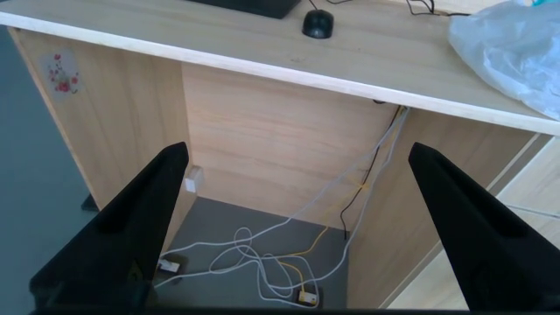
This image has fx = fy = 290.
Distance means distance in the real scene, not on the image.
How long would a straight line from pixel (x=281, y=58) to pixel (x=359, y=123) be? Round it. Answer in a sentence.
It's about 71 centimetres.
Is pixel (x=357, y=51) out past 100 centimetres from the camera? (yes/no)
No
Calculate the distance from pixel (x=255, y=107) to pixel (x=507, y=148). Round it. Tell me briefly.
Somewhere around 75 centimetres.
